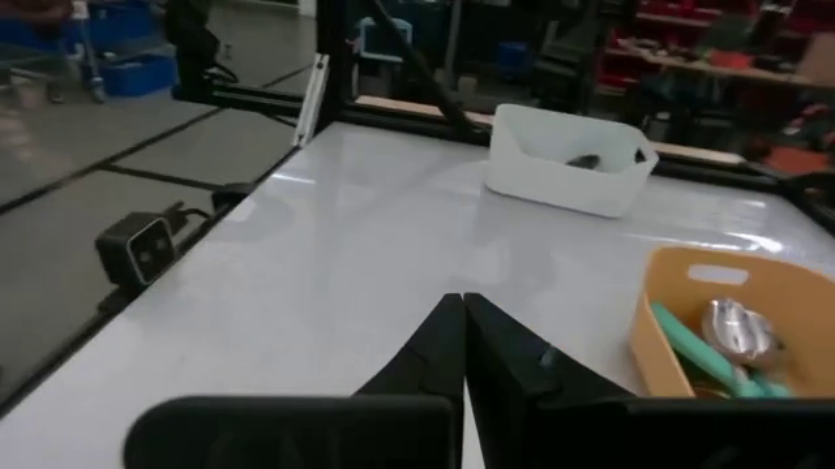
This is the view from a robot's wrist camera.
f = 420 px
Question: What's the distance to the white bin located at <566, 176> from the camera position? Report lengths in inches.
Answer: 20 in.

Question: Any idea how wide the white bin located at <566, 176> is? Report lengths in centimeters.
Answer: 19 cm.

